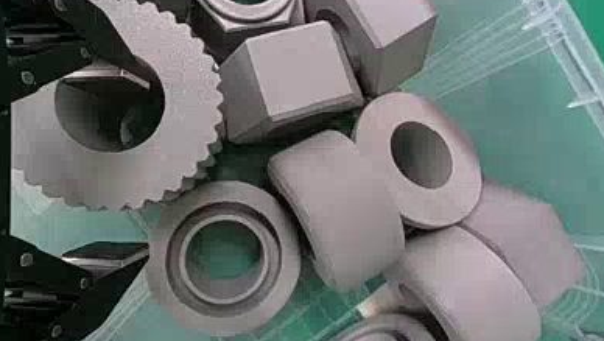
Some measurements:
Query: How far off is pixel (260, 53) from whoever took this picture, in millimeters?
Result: Along the camera's viewing axis, pixel (260, 53) is 188 mm out.
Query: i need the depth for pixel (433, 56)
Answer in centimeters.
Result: The estimated depth of pixel (433, 56) from the camera is 24.9 cm.
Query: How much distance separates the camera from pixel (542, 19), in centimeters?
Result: The range from the camera to pixel (542, 19) is 17.5 cm.
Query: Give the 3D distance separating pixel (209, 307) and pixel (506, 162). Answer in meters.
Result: The distance from pixel (209, 307) to pixel (506, 162) is 0.235 m.
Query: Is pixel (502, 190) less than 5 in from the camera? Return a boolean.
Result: False
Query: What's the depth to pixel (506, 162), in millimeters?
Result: The distance between the lens and pixel (506, 162) is 250 mm.
